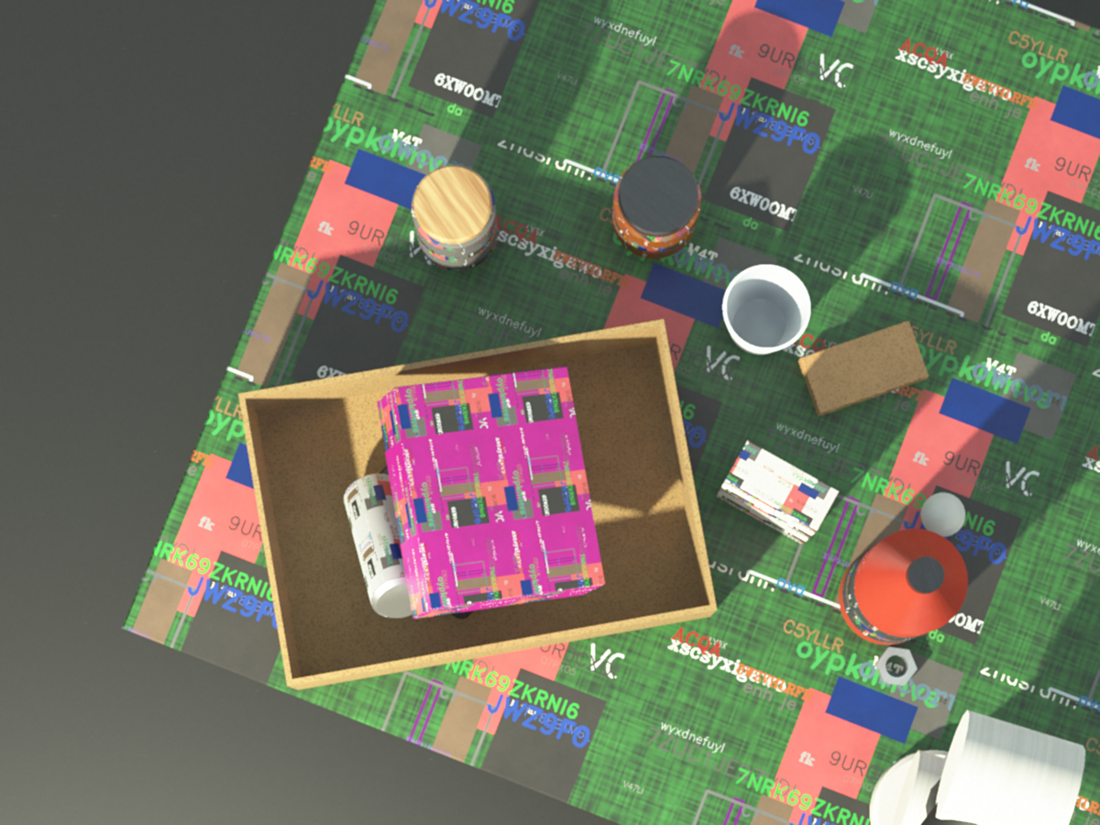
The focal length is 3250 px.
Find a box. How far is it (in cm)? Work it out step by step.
Pixel: (863, 368)
Edge pixels: (807, 387), (918, 349)
Size in the image = √((918 - 807)² + (387 - 349)²) = 117 px
Real size ≈ 10.7 cm
Depth = focal length · real size / size in the image = 3250 · 10.7 / 117 = 297.2 cm
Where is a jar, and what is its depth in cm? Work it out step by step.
Pixel: (455, 217)
Edge pixels: (414, 226), (495, 210)
Size in the image = √((495 - 414)² + (226 - 210)²) = 83 px
Real size ≈ 7.2 cm
Depth = focal length · real size / size in the image = 3250 · 7.2 / 83 = 281.9 cm
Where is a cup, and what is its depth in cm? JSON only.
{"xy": [765, 309], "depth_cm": 298.3}
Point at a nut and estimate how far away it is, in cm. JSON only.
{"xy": [907, 659], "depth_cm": 293.3}
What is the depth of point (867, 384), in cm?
295.2
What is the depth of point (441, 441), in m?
2.798
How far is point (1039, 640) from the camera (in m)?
2.952
